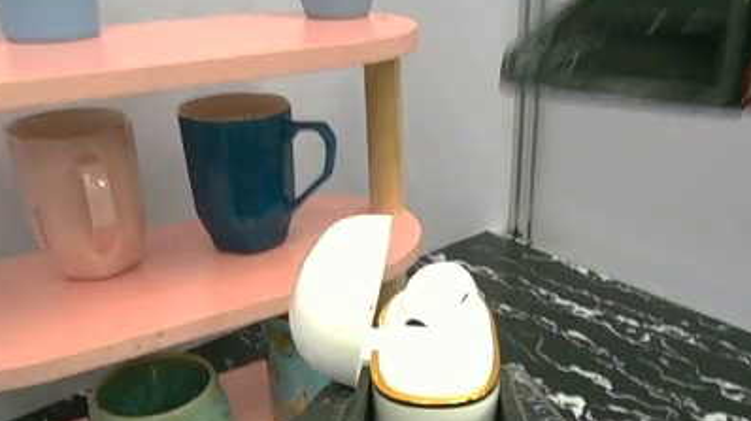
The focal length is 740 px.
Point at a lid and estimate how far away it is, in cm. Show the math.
Pixel: (333, 308)
Edge pixels: (296, 285), (375, 301)
Span in pixels = sqrt((375 - 296)^2 + (301 - 285)^2) = 81 px
Physical span: about 1.3 cm
Distance = focal length * physical span / span in pixels = 740 * 1.3 / 81 = 11.9 cm
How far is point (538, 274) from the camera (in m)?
0.985
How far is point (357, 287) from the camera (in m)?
0.124
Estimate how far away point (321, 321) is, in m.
0.120
